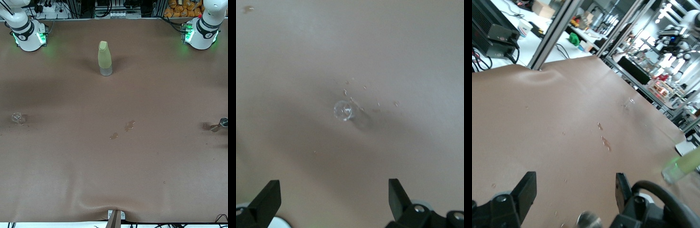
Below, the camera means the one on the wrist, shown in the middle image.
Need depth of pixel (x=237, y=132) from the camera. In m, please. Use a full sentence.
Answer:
The distance from the camera to pixel (x=237, y=132) is 0.684 meters.
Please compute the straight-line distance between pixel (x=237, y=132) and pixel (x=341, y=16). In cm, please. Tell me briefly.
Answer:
Straight-line distance, pixel (x=237, y=132) to pixel (x=341, y=16): 55.5 centimeters.
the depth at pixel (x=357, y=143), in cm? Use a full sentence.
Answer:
The distance between the lens and pixel (x=357, y=143) is 53.3 centimeters.
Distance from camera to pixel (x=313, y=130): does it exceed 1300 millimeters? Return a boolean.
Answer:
false
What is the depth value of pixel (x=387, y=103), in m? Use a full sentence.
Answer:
The estimated depth of pixel (x=387, y=103) from the camera is 0.499 meters.
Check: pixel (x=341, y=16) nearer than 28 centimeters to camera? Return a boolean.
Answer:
false
